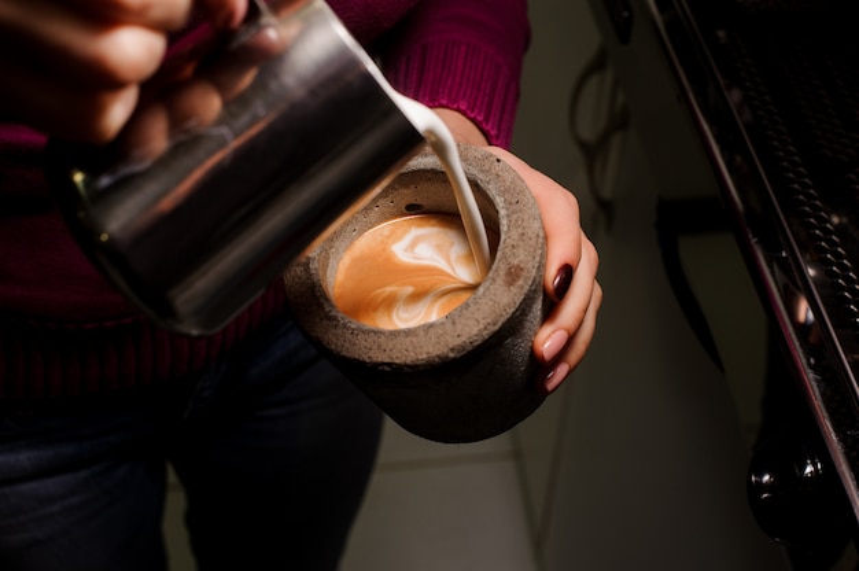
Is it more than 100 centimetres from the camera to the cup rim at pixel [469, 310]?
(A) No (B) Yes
A
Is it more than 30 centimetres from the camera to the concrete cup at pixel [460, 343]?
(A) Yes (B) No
A
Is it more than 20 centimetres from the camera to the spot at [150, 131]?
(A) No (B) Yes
B
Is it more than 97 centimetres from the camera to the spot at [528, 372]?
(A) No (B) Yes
A
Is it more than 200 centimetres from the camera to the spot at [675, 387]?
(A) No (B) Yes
A
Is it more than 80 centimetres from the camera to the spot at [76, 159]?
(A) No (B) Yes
A
